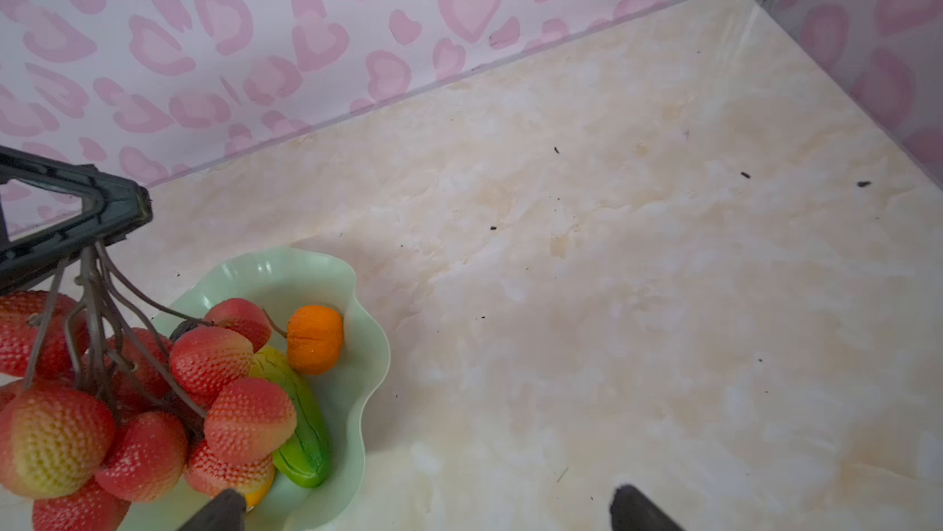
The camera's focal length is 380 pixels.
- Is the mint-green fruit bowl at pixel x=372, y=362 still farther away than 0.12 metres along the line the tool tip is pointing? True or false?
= True
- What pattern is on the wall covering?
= It has pink heart-like shapes and spots on a pale background.
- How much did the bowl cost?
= I can't tell the bowl's price from a photo.
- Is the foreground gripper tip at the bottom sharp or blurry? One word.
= Blurry
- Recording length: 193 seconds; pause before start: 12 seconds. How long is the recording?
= 193 seconds
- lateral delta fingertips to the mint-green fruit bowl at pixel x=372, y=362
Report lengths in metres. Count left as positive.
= 0.032
